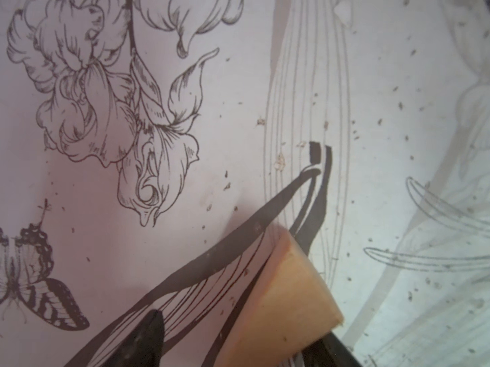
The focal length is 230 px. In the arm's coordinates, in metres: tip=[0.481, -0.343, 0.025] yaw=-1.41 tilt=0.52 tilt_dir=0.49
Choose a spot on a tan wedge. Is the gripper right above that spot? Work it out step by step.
Tan wedge: pixel (280, 302)
Going straight down, the gripper lands at: (233, 324)
Offset right in the image ~ 0.019 m
Offset up in the image ~ 0.019 m
Image right, in the arm's axes = (cos(yaw), sin(yaw)) = (cos(-1.41), sin(-1.41)) = (0.160, -0.987)
Image up, in the arm's axes = (-sin(yaw), cos(yaw)) = (0.987, 0.160)
Move = offset right * image right + offset up * image up = 0.019 * (0.160, -0.987) + 0.019 * (0.987, 0.160) = (0.022, -0.016) m
Target = tip + move = (0.481, -0.343) + (0.022, -0.016) = (0.503, -0.359) m
Distance to move = sqrt(0.022**2 + (-0.016)**2) = 0.027 m
Lined up (within 0.02 m)? 0.027 >= 0.02, so no
